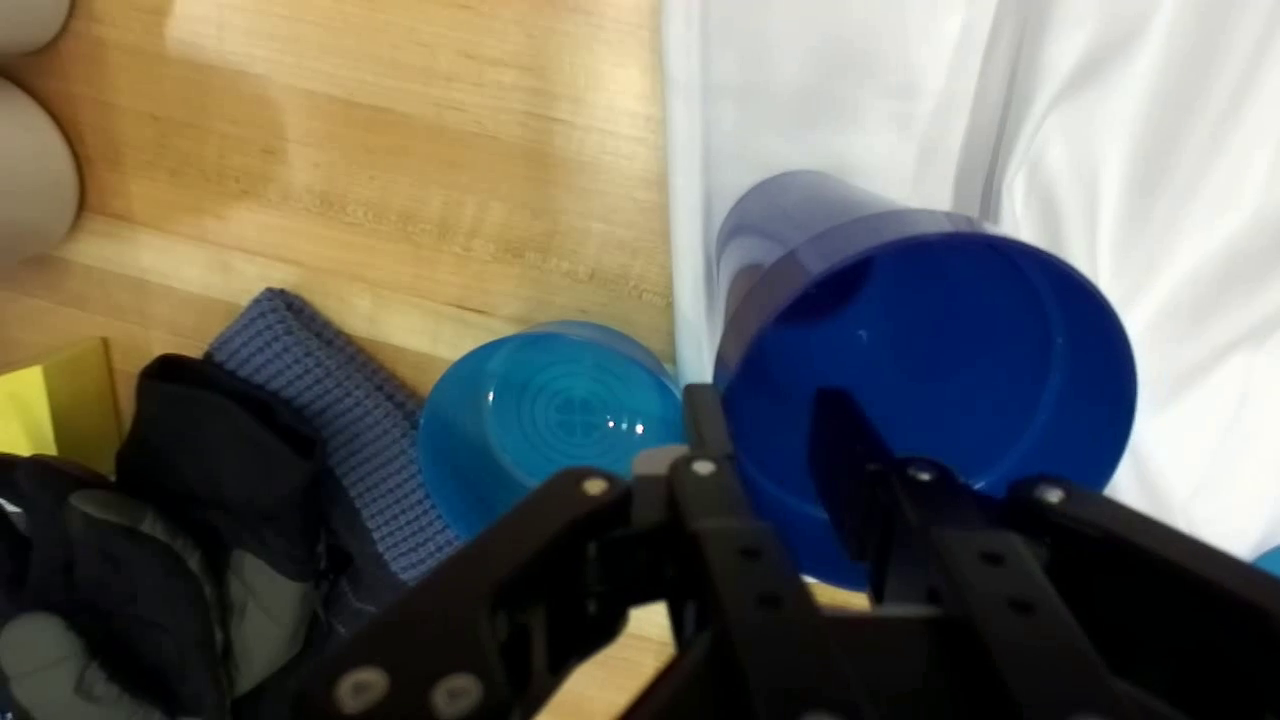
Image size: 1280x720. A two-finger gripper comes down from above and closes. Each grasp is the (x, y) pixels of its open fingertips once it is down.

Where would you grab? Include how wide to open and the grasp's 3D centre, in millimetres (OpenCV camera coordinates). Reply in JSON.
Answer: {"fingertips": [[599, 361], [641, 313]], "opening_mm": 28, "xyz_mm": [-9, -9, 304]}

